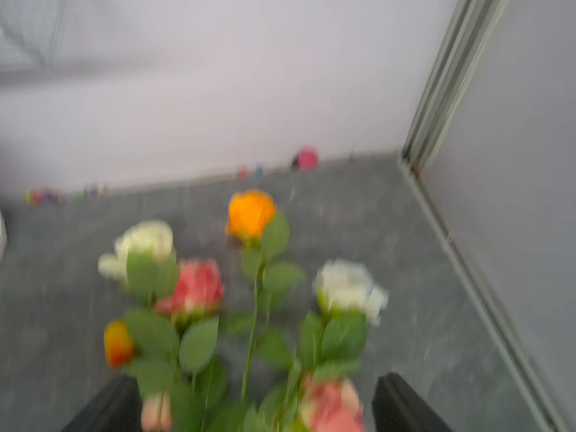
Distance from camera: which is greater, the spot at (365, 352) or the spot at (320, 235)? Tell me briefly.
The spot at (320, 235) is the more distant one.
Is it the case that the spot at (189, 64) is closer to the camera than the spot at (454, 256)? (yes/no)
Yes
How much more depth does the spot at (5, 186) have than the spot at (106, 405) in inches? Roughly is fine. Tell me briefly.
15 in, approximately.
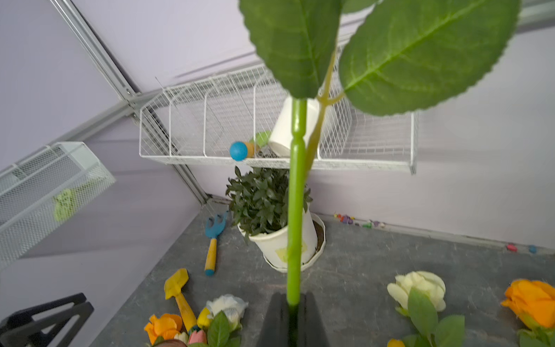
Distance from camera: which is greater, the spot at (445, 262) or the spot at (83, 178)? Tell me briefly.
The spot at (83, 178) is the more distant one.
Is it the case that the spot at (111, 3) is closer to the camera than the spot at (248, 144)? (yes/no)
No
